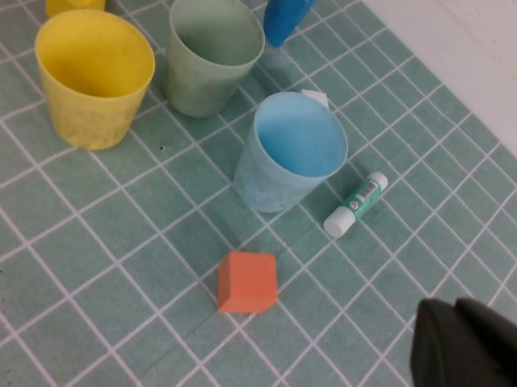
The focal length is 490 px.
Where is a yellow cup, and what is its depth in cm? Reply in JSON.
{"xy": [93, 76], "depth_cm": 39.3}
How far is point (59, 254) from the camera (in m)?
0.351
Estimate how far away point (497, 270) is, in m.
0.492
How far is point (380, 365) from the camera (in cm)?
40.0
